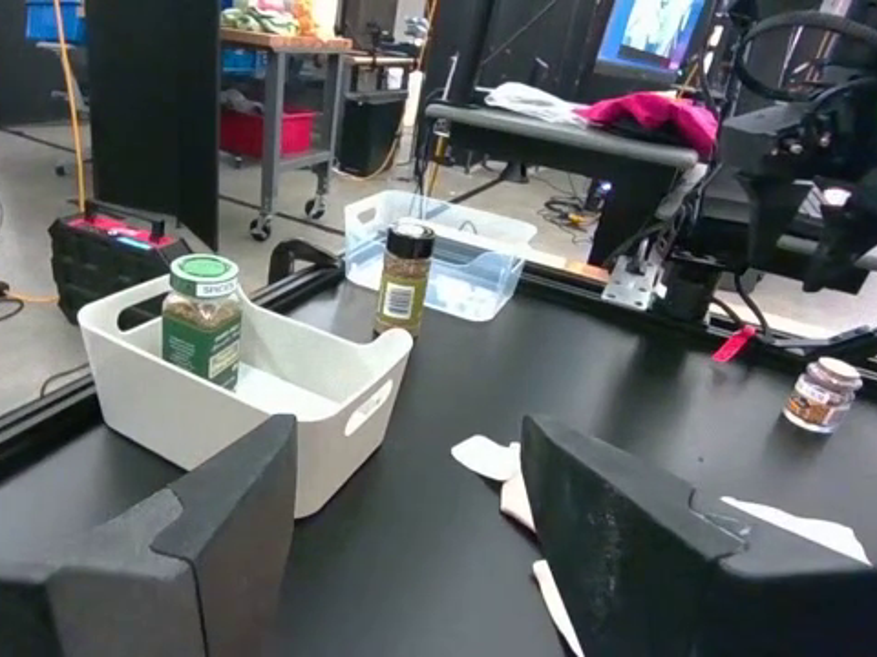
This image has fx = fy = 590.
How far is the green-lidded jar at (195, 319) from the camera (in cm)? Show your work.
True size ≈ 5.4 cm
Edge pixels: (161, 316), (241, 323)
Size in pixels = sqrt((241 - 161)^2 + (323 - 316)^2) = 80 px
Depth = focal length * true size / size in pixels = 590 * 5.4 / 80 = 39.8 cm
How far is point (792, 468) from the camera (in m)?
0.461
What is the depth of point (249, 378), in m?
0.474
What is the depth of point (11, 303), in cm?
226.7
